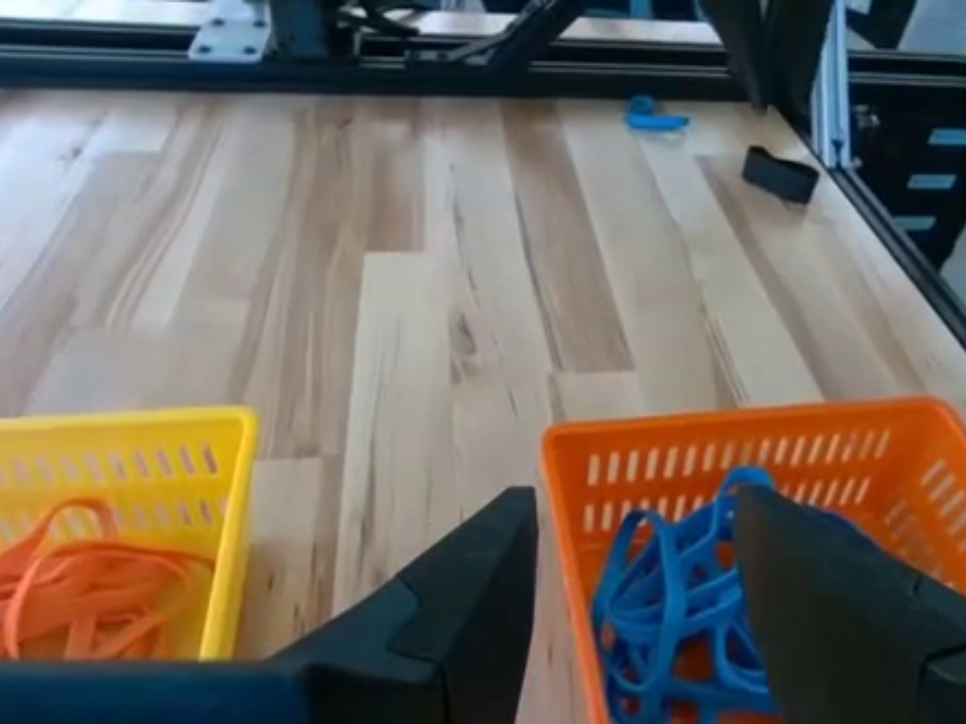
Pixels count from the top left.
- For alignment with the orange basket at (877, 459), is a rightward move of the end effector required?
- Yes.
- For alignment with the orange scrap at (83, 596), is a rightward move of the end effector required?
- No.
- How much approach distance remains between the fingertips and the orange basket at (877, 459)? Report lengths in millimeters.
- 148 millimeters in the pointing direction.
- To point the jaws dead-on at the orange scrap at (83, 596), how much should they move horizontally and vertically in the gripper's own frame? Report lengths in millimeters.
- The sideways and vertical offset from the gripper's axis to the orange scrap at (83, 596) is 165 millimeters to the left and 77 millimeters down.
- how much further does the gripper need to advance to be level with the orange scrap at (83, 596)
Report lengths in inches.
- Close to 3.4 inches.
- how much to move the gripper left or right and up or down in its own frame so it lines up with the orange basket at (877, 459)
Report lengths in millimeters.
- You'd move 102 millimeters to the right and 58 millimeters down.
